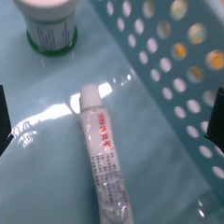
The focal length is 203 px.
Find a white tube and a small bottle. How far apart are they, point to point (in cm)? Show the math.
White tube: at (105, 159), depth ≈ 12.4 cm
Small bottle: at (49, 22), depth ≈ 12.0 cm
Offset across the image ≈ 8.9 cm
Depth offset = 12.4 - 12.0 = 0.4 cm
Total distance = √(offset across the image² + depth offset²) = √(8.9² + 0.4²) = 8.9 cm
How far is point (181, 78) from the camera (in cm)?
11.7
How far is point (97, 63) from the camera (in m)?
0.16
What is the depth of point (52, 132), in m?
0.14
